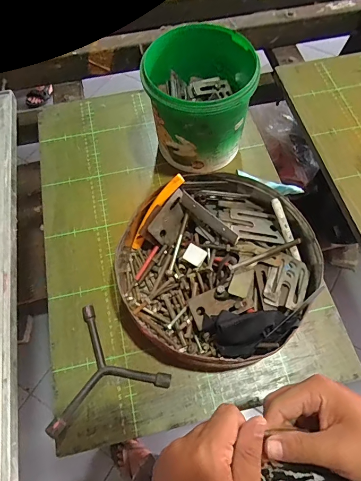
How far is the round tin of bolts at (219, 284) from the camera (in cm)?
48.5
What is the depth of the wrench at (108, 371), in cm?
45.6
